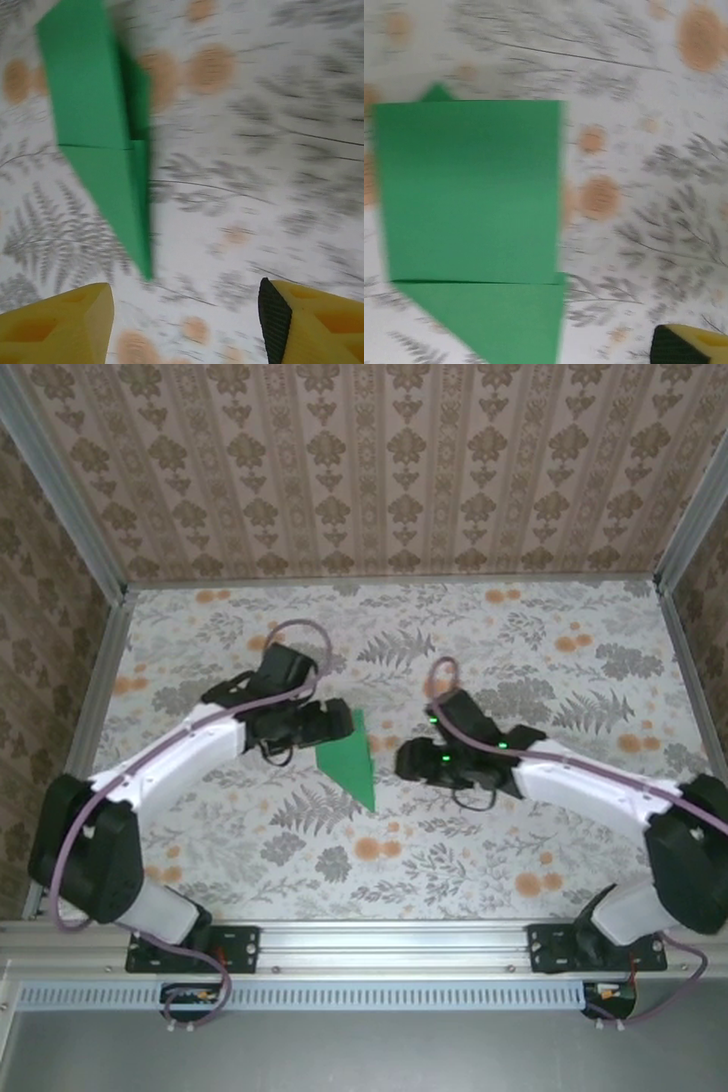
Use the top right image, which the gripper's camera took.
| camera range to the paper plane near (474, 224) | 0.19 meters |
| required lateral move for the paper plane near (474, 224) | left |
